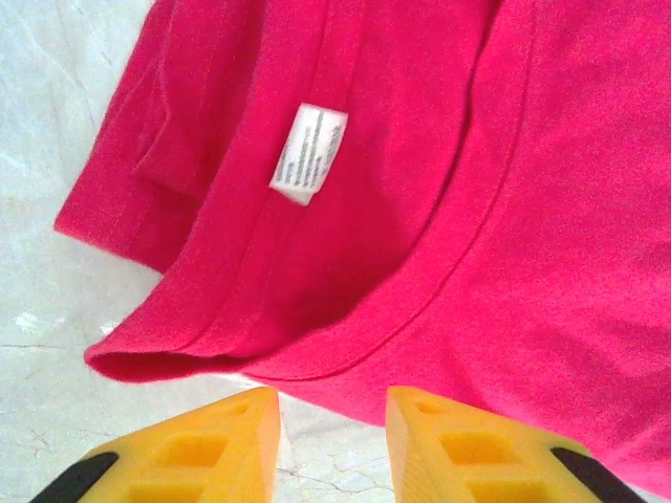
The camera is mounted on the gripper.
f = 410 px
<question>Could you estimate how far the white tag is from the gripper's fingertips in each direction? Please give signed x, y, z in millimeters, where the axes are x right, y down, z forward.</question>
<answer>(-7, -63, 23)</answer>
